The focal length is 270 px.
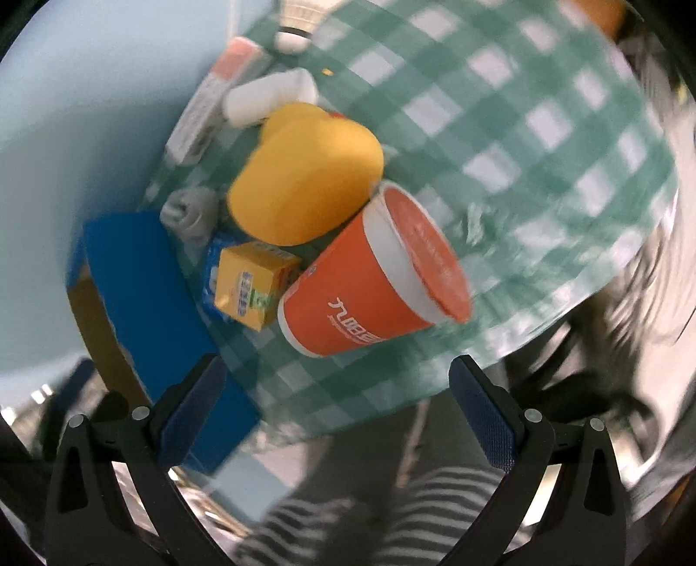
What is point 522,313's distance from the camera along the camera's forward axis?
15.6 centimetres

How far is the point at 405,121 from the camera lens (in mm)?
150

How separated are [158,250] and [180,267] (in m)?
0.039

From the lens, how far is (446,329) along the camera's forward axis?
189 mm

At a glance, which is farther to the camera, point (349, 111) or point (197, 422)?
point (349, 111)

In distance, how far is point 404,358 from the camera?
0.216 metres

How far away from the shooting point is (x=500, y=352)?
0.566 feet

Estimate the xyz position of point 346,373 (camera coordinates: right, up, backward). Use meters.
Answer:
(0.000, -0.082, -0.253)

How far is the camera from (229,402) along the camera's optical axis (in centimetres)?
28.9

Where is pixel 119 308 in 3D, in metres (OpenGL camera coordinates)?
(-0.235, -0.019, -0.203)

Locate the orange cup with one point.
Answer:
(370, 288)

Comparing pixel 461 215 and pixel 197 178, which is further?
pixel 197 178

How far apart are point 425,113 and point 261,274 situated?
16.3 cm

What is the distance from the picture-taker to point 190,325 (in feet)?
0.955

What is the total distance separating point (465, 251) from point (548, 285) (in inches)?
2.57

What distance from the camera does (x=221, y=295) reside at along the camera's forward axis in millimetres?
215

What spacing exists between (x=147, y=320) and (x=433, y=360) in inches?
11.53
